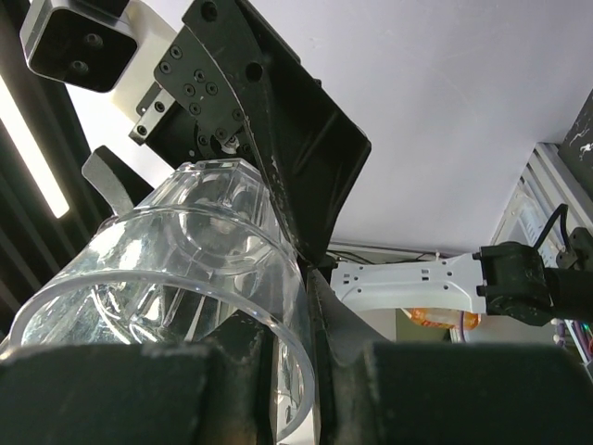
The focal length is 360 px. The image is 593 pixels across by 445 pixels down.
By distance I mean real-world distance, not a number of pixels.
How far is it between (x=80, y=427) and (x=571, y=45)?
71.9cm

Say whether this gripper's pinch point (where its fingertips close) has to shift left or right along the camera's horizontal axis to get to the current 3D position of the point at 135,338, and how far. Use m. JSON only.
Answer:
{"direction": "left", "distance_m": 0.047}

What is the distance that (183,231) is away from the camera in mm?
97

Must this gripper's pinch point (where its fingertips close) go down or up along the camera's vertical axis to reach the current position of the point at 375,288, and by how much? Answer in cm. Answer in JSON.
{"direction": "down", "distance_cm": 6.2}

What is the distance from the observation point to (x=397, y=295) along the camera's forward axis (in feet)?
1.53

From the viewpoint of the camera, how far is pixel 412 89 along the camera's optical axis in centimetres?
61.9

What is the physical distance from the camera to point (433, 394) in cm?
3.0

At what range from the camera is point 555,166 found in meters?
0.58

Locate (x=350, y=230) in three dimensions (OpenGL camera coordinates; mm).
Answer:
(119, -9, -859)

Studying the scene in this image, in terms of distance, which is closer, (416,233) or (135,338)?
(135,338)

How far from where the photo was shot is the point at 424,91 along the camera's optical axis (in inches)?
24.30

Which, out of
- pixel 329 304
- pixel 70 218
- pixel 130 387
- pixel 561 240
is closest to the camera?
pixel 130 387

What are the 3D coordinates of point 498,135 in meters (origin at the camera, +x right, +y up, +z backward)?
(0.357, 0.163, -0.646)

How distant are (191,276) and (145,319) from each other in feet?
0.12

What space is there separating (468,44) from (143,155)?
67.3cm

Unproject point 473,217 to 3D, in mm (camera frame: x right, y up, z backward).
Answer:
(372, 19, -773)

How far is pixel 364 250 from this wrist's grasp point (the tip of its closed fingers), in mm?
718

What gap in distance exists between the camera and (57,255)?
89.26 inches

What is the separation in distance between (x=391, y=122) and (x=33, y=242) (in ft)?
7.30

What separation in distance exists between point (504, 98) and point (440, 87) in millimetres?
108

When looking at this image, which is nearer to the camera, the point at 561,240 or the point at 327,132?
the point at 327,132

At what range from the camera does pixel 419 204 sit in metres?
0.78

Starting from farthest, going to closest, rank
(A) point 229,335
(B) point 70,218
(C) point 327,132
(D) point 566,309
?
(B) point 70,218 > (D) point 566,309 > (C) point 327,132 > (A) point 229,335

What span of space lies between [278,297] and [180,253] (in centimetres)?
3.1

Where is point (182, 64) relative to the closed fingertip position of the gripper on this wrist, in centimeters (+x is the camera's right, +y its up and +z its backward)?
(-5.5, 9.8, -2.7)

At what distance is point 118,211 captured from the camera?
210 millimetres

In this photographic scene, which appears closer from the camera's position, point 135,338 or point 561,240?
point 135,338
